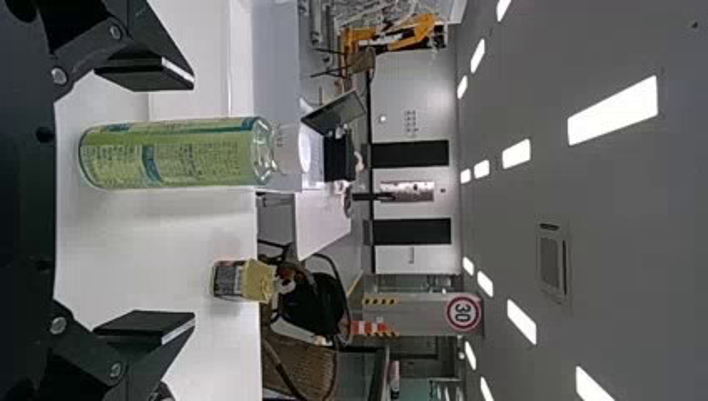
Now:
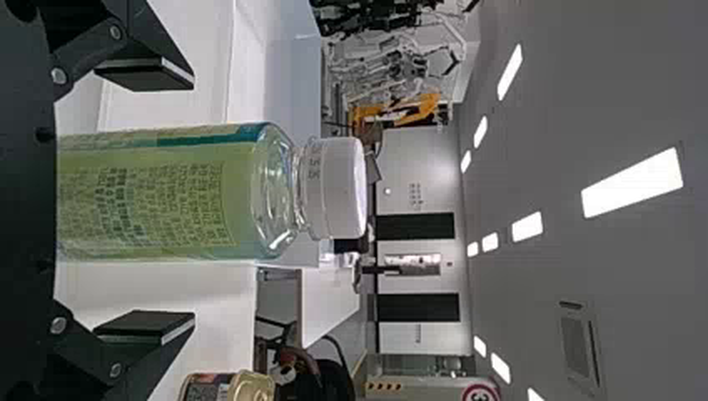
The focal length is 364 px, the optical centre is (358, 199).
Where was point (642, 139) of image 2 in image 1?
[628, 66]
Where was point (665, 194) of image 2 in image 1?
[641, 122]
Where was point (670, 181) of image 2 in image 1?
[647, 108]
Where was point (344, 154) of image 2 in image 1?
[293, 134]
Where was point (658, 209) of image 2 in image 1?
[634, 136]
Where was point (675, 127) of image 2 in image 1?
[660, 54]
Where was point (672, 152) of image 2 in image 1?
[652, 80]
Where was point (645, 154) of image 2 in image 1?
[629, 82]
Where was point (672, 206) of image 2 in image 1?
[647, 134]
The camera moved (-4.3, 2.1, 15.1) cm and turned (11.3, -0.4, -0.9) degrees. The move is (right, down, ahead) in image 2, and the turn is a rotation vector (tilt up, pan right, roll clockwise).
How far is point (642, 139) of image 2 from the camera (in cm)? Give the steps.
Match in image 1: (628, 66)
Lens distortion: small
Corrected for the turn = (628, 66) rotated by (-11.3, 0.4, 0.9) degrees = (620, 146)
Disparity in x = 620 - 642 = -22 px
Pixels from centre = 620 - 358 = 262 px
Depth = (focal length * move right - pixels from centre * move ahead) / disparity = (364 * (-4.3) - 262 * 15.1) / (-22) = (-1565.2 - 3956.2) / (-22) = -5521.4 / (-22) = 251.0 cm
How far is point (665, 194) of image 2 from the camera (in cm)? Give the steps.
Match in image 1: (641, 122)
Lens distortion: small
Corrected for the turn = (641, 122) rotated by (-11.3, 0.4, 0.9) degrees = (640, 199)
Disparity in x = 640 - 665 = -25 px
Pixels from centre = 640 - 358 = 282 px
Depth = (focal length * move right - pixels from centre * move ahead) / disparity = (364 * (-4.3) - 282 * 15.1) / (-25) = (-1565.2 - 4258.2) / (-25) = -5823.4 / (-25) = 232.9 cm
